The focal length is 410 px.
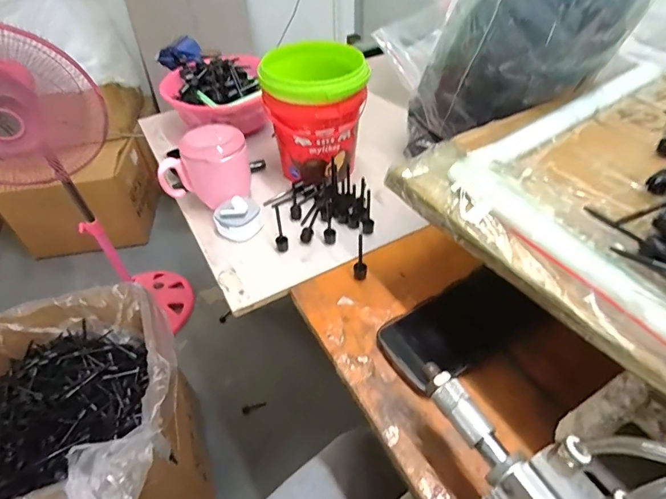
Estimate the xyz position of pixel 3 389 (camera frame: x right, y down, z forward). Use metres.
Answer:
(-0.606, 0.259, 0.756)

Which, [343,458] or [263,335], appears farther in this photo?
[263,335]

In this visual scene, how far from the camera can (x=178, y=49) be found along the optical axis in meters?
0.775

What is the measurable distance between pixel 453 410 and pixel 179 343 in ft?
3.658

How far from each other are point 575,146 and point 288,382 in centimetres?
91.7

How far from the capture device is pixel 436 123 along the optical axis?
1.715ft

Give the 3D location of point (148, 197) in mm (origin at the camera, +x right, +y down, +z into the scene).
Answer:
(-688, -195, 1532)

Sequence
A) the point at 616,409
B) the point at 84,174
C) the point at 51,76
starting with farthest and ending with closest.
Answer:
the point at 84,174 > the point at 51,76 > the point at 616,409

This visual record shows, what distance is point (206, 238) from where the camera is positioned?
52.3 centimetres

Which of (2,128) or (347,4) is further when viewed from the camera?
(347,4)

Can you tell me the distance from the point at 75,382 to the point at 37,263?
40.64 inches

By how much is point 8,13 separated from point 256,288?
52.77 inches

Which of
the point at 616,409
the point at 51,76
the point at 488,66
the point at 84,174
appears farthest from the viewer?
the point at 84,174

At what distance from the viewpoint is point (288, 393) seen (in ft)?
3.553

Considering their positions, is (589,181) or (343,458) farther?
(343,458)

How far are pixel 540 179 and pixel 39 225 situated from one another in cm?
166.8

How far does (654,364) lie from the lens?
9.11 inches

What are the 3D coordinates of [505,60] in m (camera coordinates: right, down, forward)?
(0.176, -0.192, 0.418)

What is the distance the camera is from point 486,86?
1.434 ft

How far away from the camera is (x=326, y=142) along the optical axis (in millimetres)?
528

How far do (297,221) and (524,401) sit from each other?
32.4 cm

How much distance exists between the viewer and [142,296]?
0.821m

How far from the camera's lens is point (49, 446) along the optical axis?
70.8 cm
